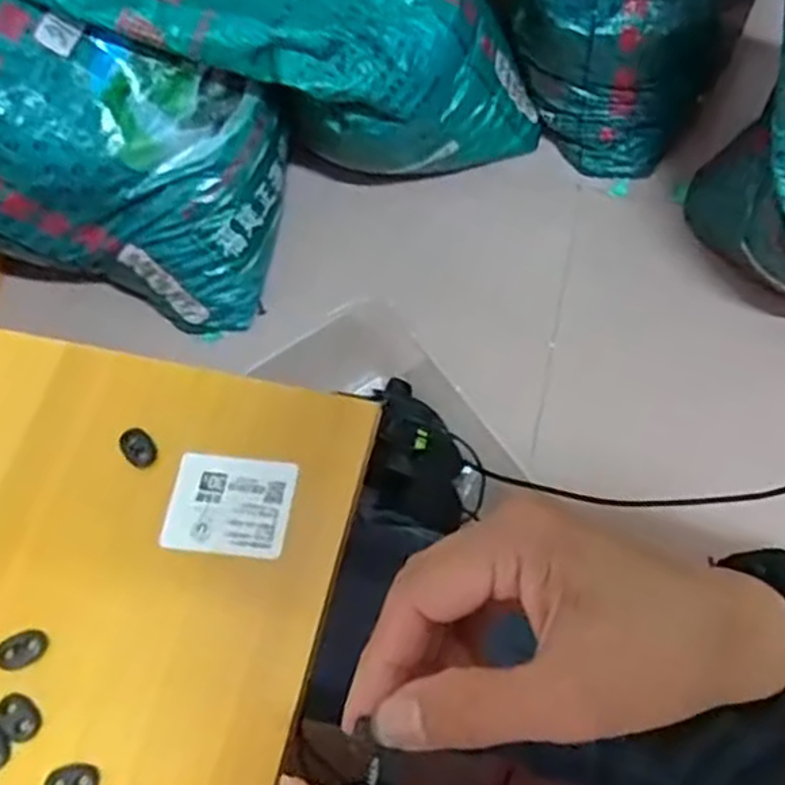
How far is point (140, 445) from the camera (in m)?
0.414
